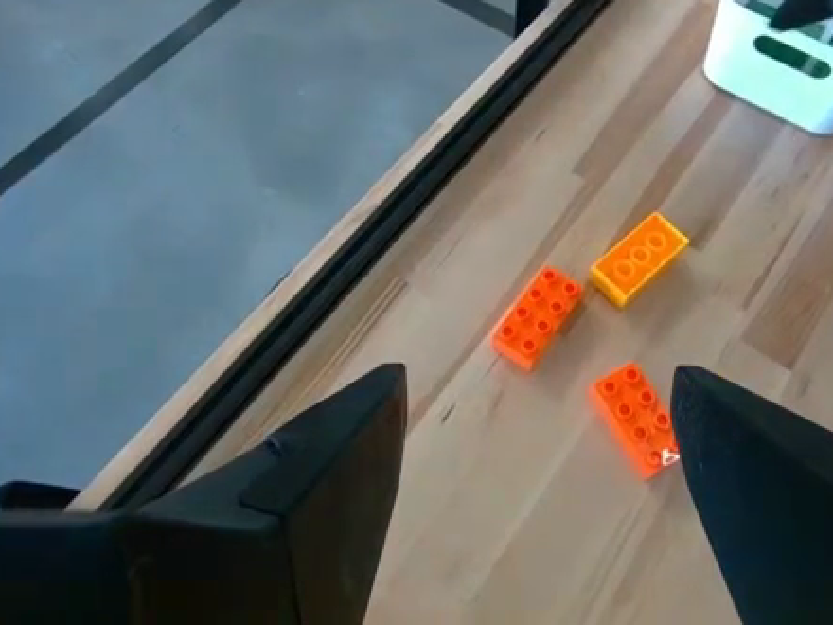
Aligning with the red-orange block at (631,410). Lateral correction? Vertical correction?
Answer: It needs 7.1 cm to the right and 13.9 cm down.
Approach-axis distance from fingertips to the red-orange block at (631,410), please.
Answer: It's 22.6 cm.
